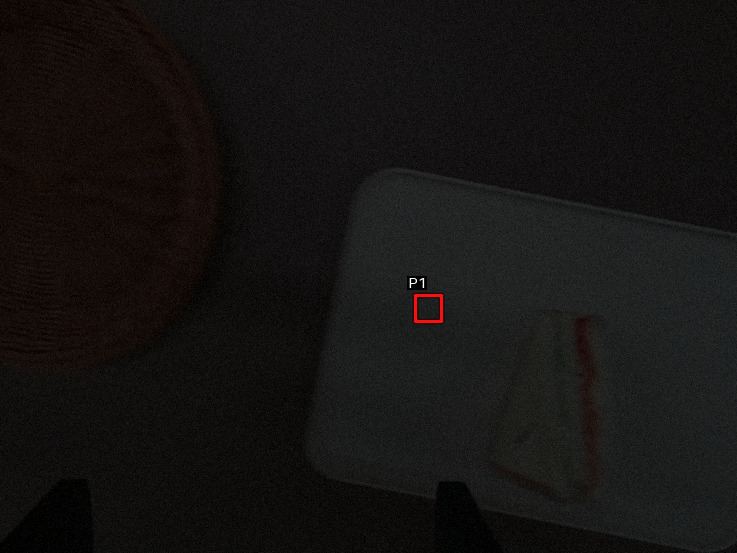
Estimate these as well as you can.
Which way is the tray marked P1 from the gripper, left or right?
Right.
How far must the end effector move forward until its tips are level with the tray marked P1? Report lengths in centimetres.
31.2 centimeters.
